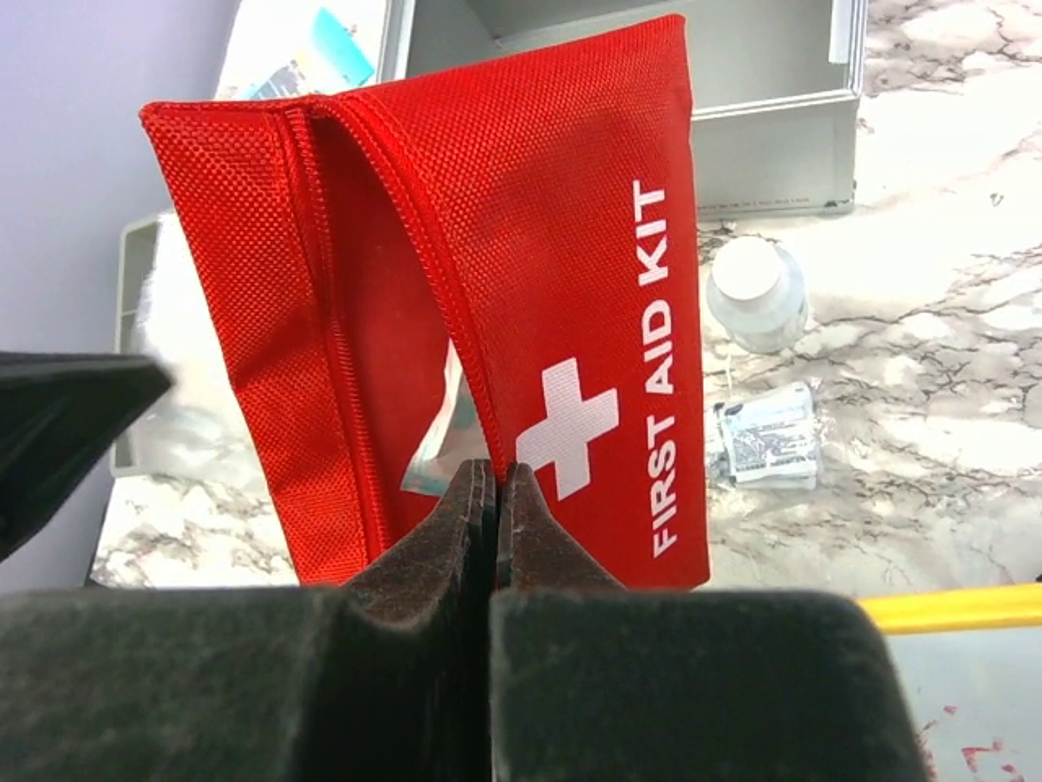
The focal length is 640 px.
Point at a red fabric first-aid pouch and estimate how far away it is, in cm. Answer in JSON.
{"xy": [497, 207], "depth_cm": 12.1}
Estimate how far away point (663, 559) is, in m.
0.199
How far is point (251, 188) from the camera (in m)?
0.118
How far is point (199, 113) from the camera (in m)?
0.110
